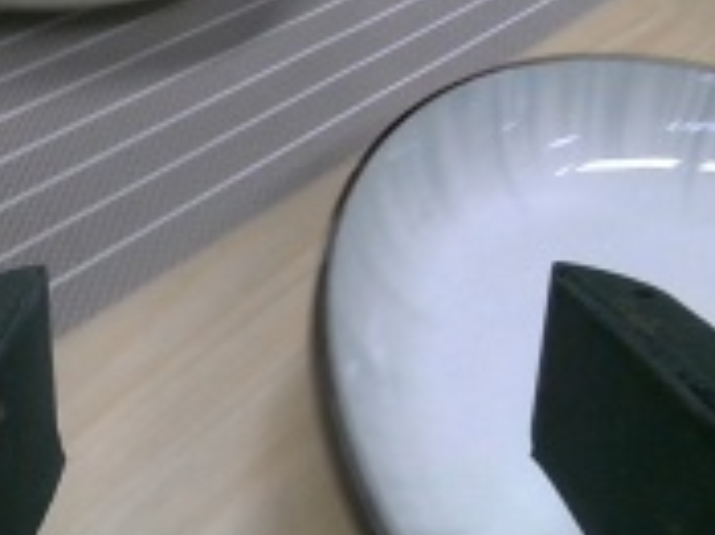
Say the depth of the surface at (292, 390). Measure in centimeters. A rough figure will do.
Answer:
19
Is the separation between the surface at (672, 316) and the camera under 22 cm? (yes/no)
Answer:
Yes
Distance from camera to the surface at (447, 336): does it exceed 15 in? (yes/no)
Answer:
No
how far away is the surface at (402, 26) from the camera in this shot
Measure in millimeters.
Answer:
283
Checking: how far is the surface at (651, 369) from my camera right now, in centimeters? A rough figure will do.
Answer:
8
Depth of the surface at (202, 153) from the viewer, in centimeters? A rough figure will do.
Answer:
23
